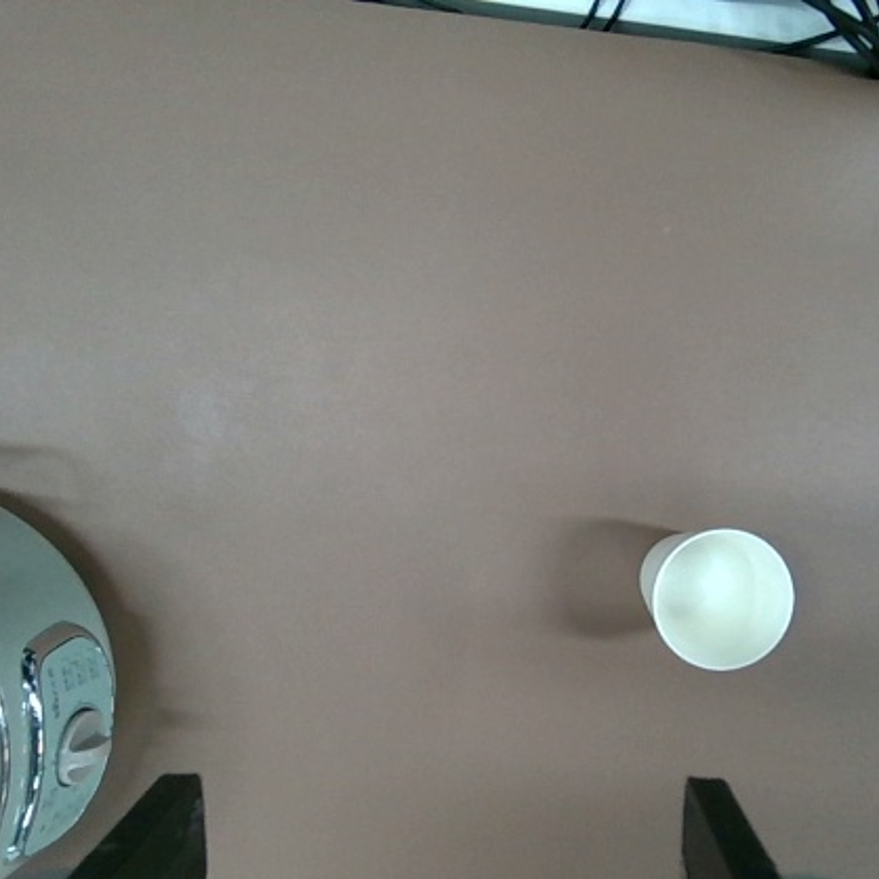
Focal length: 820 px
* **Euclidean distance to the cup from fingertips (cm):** 33.2
